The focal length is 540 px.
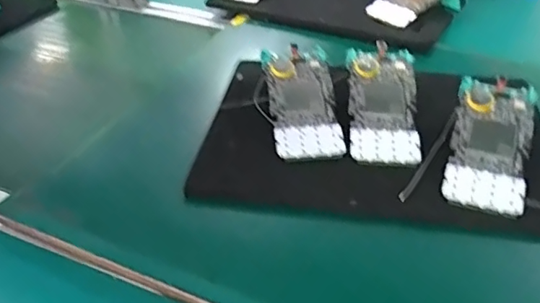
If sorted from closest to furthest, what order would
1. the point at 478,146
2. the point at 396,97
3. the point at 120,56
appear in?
the point at 478,146 → the point at 396,97 → the point at 120,56

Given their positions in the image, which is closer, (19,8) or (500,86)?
(500,86)

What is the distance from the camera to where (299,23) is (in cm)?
83.9

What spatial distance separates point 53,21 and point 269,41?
13.98 inches

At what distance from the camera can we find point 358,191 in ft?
1.588

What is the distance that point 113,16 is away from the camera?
919 mm

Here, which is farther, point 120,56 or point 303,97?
point 120,56

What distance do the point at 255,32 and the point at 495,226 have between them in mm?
482

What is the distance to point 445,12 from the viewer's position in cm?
81.7

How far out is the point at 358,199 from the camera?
0.479 meters

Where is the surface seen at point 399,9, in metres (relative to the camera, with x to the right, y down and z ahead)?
(0.191, -0.210, 0.796)

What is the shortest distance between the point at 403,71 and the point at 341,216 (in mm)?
197

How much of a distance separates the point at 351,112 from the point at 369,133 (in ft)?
0.104

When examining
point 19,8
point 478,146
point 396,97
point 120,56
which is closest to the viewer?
point 478,146

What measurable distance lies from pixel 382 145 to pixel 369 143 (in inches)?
0.47

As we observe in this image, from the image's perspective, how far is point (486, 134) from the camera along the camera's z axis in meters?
0.507

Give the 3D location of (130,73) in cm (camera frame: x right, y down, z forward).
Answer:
(-25.0, -14.0, 96.7)

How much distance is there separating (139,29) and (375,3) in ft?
1.341

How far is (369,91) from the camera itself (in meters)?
0.566

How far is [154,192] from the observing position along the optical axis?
661 millimetres

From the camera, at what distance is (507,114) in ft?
1.710

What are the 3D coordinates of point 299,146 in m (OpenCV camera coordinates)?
(0.029, -0.005, 0.527)
